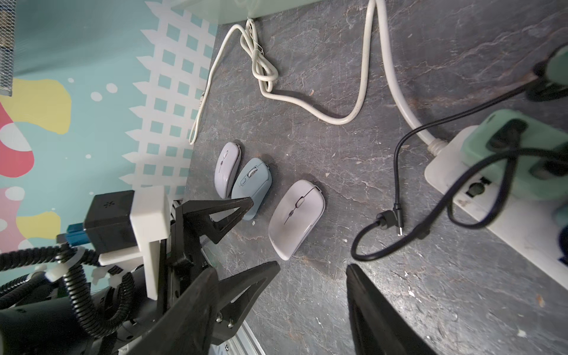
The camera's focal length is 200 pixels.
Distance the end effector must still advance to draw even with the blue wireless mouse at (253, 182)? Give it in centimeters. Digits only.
21.5
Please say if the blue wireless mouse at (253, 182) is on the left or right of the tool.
left
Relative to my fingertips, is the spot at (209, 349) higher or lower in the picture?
lower
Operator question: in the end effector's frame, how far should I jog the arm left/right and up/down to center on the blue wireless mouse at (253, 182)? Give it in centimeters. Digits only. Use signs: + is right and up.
-4.4, -6.9
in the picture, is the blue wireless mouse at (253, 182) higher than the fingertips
yes
